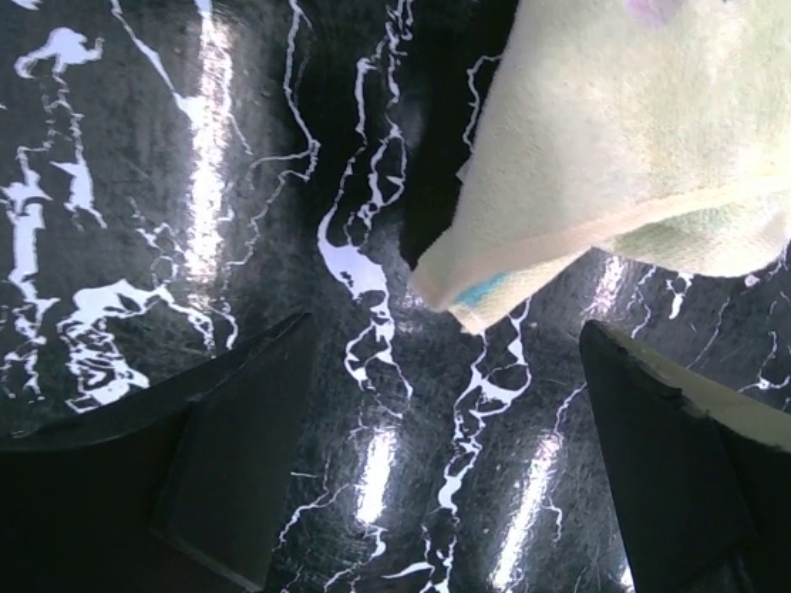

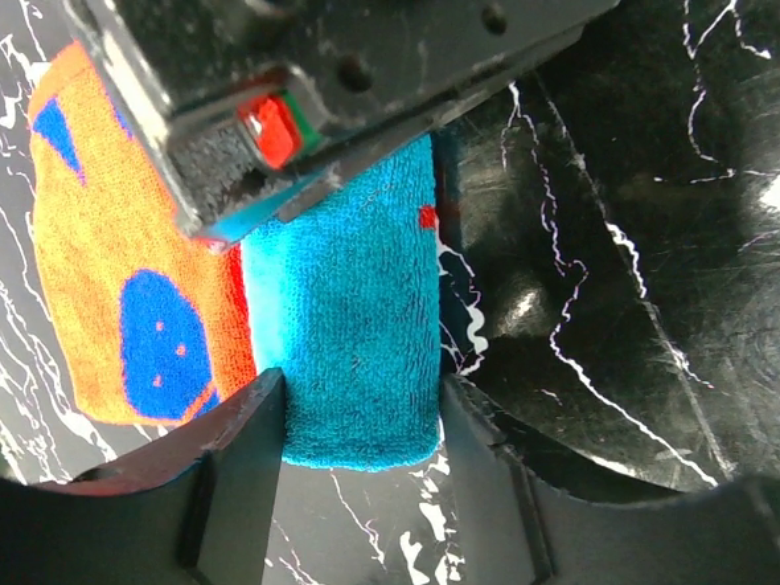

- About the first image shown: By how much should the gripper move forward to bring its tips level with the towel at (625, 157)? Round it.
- Looking down the gripper's axis, the fingertips are behind the towel at (625, 157) by 3 centimetres.
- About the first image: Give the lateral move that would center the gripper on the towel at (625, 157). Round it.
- Relative to the jaws, the side-to-side position of the towel at (625, 157) is 5 centimetres to the right.
